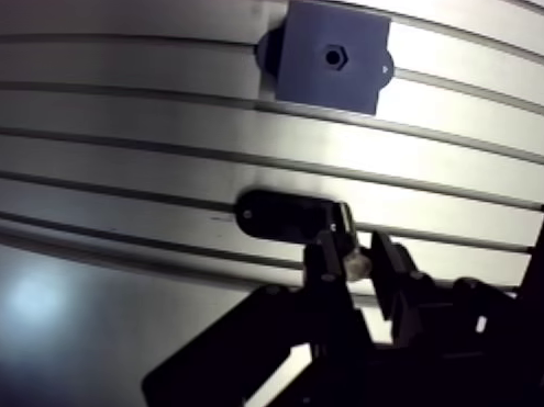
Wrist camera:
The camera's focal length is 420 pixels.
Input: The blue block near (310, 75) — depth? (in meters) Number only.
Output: 0.289
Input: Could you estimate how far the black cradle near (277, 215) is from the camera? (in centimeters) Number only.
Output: 38.4
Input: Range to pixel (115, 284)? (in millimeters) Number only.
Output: 417
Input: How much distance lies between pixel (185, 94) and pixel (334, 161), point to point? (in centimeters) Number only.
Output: 14.9
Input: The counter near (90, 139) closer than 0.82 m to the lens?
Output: Yep
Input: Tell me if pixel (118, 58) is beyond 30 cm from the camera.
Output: Yep
